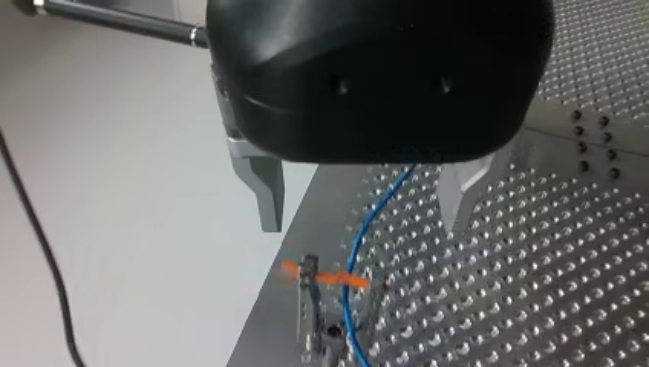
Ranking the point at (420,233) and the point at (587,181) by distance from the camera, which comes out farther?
the point at (587,181)
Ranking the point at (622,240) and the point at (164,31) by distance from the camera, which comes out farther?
the point at (164,31)
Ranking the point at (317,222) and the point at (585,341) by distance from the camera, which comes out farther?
the point at (317,222)
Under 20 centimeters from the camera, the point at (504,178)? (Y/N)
N
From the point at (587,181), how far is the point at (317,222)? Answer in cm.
27.3 centimeters
